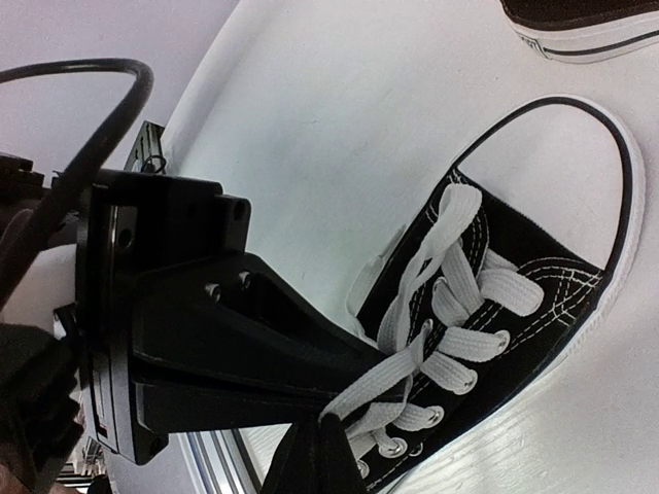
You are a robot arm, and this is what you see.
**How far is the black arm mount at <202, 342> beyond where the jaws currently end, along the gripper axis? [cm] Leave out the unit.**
0.6

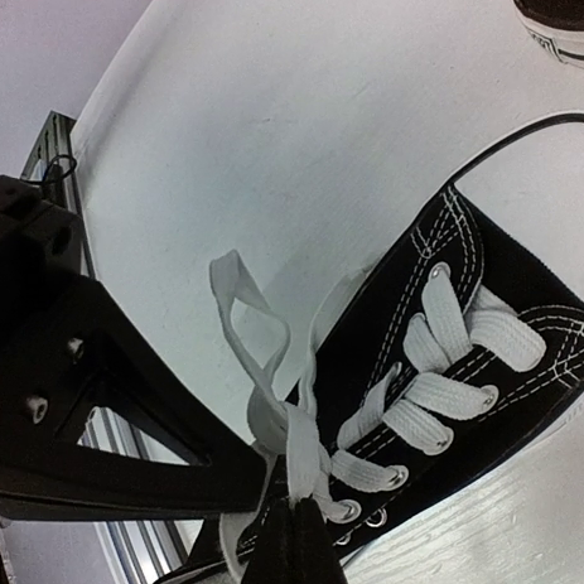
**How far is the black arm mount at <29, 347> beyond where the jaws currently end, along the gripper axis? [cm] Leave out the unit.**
2.0

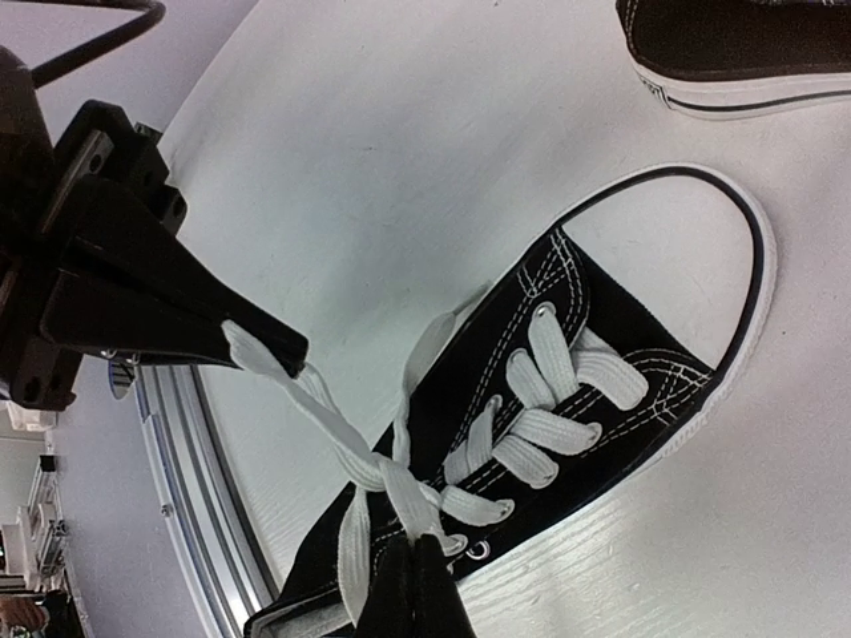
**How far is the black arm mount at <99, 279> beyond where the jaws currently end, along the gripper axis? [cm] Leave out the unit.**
4.0

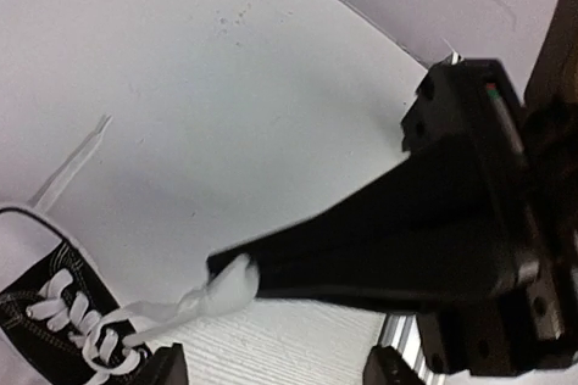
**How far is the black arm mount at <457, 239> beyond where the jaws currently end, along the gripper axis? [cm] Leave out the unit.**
2.1

